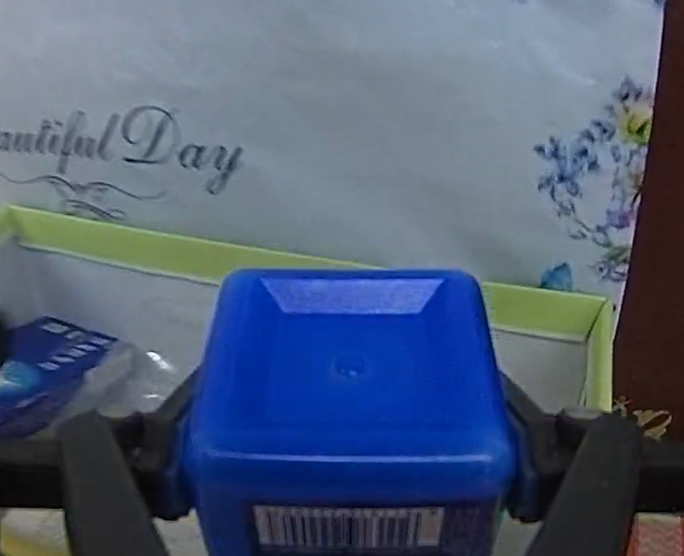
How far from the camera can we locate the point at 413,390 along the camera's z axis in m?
0.110

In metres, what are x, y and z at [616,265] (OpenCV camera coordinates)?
(0.103, -0.003, 0.258)

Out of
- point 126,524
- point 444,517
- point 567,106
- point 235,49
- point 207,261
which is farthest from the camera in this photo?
point 207,261

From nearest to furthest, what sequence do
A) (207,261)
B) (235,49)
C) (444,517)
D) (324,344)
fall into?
(444,517) → (324,344) → (235,49) → (207,261)

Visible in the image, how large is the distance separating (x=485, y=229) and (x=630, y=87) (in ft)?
0.248

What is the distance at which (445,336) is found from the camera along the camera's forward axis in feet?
0.392

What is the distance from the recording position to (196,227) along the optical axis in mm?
303

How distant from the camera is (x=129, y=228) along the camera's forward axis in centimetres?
30.8

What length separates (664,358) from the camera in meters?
0.272

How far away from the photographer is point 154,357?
337mm

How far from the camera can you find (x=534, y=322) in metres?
0.269

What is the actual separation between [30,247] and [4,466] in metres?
0.273

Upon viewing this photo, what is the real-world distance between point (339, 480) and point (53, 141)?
0.259 metres

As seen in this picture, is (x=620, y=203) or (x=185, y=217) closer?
(x=620, y=203)

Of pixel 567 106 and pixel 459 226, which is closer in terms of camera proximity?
pixel 567 106

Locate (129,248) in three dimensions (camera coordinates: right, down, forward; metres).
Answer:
(-0.094, -0.012, 0.310)

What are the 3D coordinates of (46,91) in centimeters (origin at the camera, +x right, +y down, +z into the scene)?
(-13.1, -8.0, 29.2)

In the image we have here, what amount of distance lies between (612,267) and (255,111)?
148 mm

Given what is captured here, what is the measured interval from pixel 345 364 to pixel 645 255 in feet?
0.588

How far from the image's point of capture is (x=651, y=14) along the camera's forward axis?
21.1 cm

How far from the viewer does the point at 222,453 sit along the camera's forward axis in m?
0.096

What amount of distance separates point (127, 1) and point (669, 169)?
0.711ft

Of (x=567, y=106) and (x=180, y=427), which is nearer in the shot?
(x=180, y=427)
